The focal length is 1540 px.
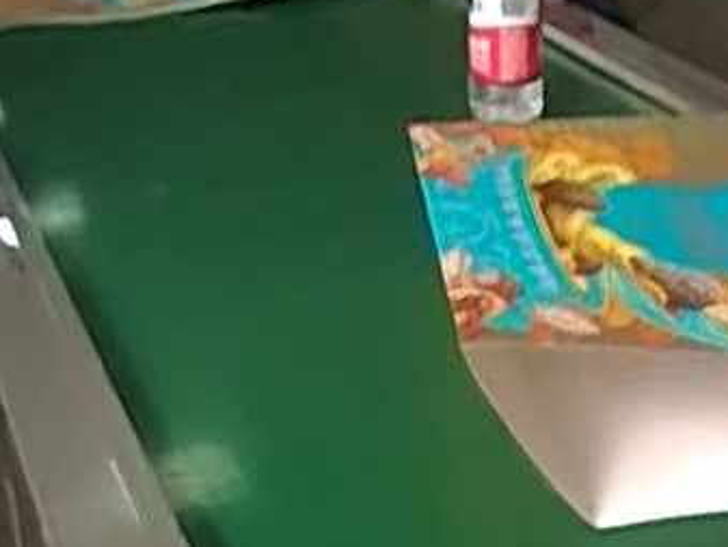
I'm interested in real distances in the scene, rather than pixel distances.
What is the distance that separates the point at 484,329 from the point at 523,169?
0.797 feet

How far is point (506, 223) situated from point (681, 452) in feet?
0.58

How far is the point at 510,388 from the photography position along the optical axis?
766 millimetres

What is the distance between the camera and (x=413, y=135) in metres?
1.00

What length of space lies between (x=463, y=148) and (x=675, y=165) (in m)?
0.16

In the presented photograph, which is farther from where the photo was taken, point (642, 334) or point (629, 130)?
point (629, 130)

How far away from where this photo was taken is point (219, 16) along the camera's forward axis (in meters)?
1.96

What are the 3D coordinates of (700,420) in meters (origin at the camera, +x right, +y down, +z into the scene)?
(0.172, 0.076, 0.781)

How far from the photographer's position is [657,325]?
0.79m

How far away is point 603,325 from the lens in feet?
2.56

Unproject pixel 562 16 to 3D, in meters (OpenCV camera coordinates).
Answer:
(0.285, -0.370, 2.198)

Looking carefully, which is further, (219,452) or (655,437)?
(219,452)

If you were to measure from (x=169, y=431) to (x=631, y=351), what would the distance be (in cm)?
105.7

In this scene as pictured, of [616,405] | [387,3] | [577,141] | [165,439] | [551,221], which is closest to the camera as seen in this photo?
[616,405]

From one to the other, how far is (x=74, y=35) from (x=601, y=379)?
1.40 metres

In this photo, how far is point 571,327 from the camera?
767mm

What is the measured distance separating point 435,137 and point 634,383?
292 millimetres

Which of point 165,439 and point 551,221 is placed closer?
point 551,221

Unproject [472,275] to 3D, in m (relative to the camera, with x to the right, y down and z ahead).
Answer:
(0.058, 0.001, 0.830)

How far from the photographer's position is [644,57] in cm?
232.4

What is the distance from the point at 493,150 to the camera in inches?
39.13

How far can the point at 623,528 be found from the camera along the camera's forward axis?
0.81m

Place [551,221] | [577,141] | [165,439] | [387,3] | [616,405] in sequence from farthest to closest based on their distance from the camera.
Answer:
[387,3], [165,439], [577,141], [551,221], [616,405]
